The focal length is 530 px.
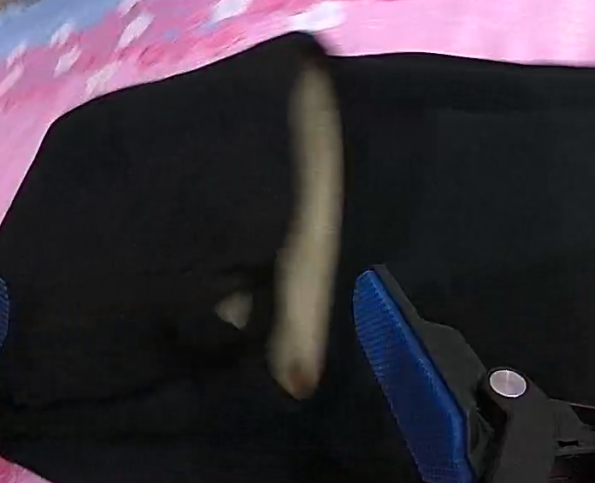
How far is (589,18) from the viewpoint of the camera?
0.711 feet

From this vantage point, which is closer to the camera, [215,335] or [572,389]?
[572,389]

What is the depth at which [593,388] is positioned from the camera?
0.472 ft

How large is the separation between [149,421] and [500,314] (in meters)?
0.137

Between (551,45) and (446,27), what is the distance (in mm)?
62

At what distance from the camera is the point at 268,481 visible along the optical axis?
0.566 ft

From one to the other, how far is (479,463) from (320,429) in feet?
0.364

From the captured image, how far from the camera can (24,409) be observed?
22.4cm

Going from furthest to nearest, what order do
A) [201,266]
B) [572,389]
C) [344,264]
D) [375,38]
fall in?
[375,38] > [201,266] > [344,264] > [572,389]

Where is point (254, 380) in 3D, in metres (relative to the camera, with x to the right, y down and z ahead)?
(-0.014, 0.053, 0.195)

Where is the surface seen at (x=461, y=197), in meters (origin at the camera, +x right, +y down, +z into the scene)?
(0.063, -0.014, 0.197)

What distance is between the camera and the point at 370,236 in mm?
205

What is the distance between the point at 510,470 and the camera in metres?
0.065

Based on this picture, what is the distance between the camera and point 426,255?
0.630ft

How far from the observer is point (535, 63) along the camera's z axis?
0.720ft

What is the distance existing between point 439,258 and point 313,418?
2.79 inches

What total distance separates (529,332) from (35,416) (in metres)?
0.211

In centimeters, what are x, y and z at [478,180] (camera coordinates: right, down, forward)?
(7.1, -2.1, 19.7)

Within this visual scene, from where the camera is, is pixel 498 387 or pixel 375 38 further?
pixel 375 38

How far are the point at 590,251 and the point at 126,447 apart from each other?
188 millimetres

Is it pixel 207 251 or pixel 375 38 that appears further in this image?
pixel 375 38

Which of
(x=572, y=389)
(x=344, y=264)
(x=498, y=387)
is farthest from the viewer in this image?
(x=344, y=264)

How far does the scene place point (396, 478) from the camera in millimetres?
155
